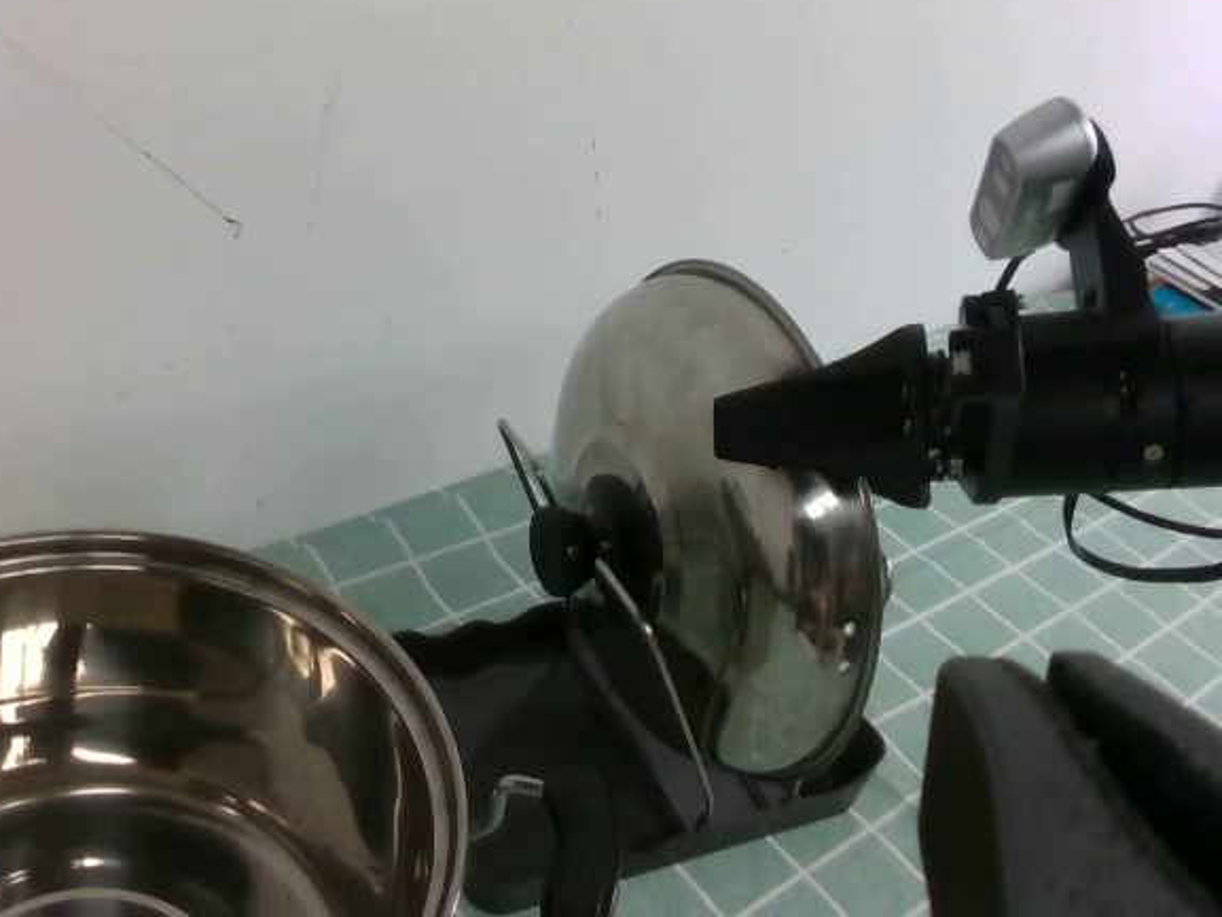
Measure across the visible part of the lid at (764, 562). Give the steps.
Physical size ~ 18.0 cm
Edge pixels: (619, 300), (855, 726)
Size in the image = sqrt((855 - 619)**2 + (726 - 300)**2) = 487 px
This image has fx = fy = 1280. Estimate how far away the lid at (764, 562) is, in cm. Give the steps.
Depth = focal length * physical size / size in the image = 1280 * 18.0 / 487 = 47.3 cm
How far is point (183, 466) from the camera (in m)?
0.61
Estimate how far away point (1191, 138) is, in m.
0.97
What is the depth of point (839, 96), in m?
0.72
